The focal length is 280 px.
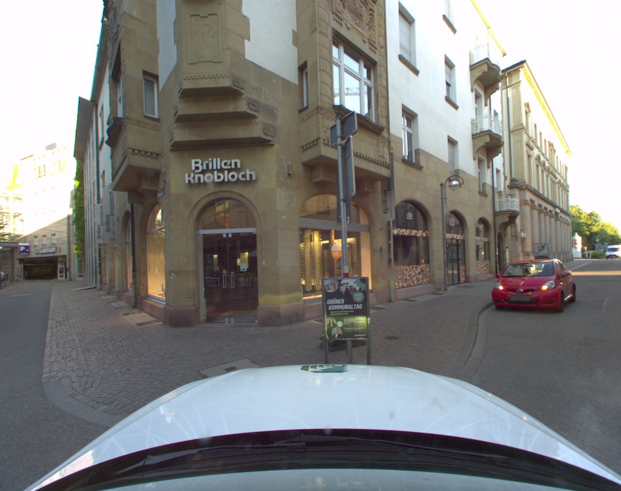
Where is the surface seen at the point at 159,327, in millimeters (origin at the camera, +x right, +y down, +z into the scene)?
(-3610, 1953, 6846)

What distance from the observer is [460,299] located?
940 centimetres

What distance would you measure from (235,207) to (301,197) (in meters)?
2.28

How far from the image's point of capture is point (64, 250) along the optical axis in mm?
36325

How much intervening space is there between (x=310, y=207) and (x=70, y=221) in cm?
3889

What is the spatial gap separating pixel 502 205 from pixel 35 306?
26251 mm

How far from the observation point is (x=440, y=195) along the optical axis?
12.5 metres

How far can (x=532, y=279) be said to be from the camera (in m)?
7.61

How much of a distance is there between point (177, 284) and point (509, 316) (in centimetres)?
831

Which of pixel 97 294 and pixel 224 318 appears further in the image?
pixel 97 294

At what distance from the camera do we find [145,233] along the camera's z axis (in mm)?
9859

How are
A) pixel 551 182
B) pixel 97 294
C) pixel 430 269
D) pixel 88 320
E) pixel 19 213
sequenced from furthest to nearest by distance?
pixel 19 213, pixel 551 182, pixel 97 294, pixel 430 269, pixel 88 320

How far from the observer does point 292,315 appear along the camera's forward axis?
672 centimetres

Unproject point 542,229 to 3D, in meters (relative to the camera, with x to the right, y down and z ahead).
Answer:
(24.13, -1.67, 28.44)

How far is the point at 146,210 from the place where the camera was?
9.27 metres

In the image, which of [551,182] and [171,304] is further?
[551,182]

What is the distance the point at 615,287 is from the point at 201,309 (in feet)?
54.7

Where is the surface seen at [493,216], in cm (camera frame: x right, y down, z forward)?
(1158, -180, 1740)

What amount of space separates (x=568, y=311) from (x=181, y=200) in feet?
33.7

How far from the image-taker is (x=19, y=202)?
1698 inches

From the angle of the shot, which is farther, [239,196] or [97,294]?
[97,294]

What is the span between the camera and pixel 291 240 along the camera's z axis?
22.8ft

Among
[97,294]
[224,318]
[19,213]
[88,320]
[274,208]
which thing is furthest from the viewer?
[19,213]
